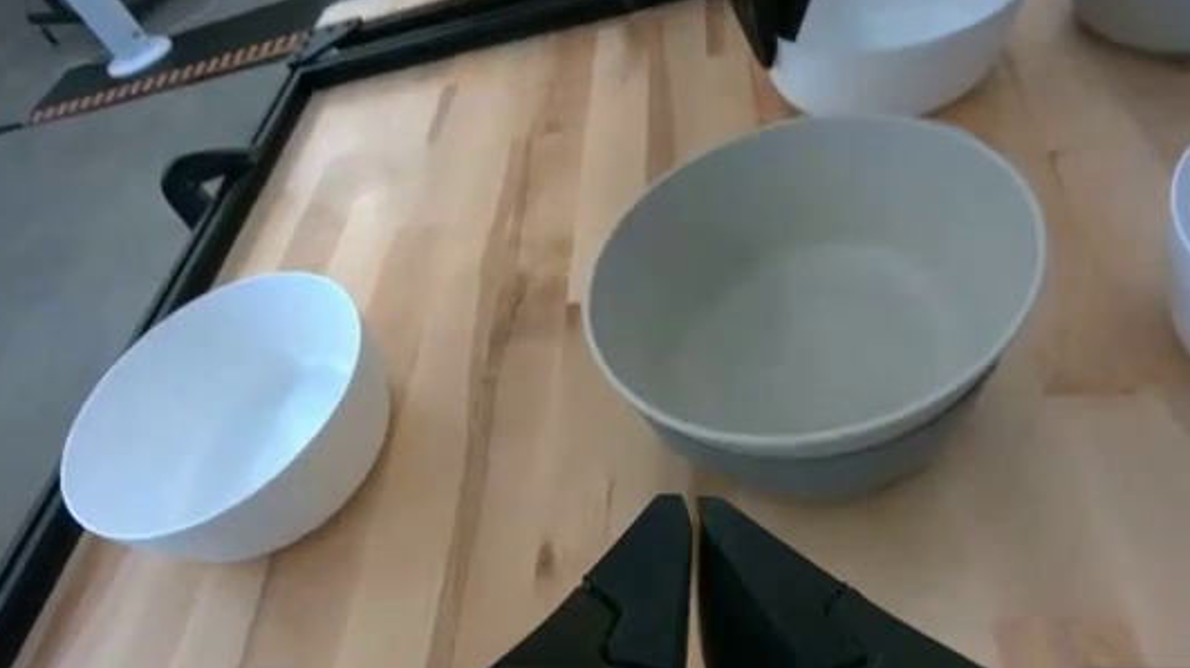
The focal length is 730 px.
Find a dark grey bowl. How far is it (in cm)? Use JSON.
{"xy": [852, 474], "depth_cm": 27.3}
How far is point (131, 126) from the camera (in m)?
2.858
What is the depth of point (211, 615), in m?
0.352
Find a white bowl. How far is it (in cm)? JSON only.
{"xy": [229, 427], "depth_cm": 41.1}
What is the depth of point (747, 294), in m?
0.346
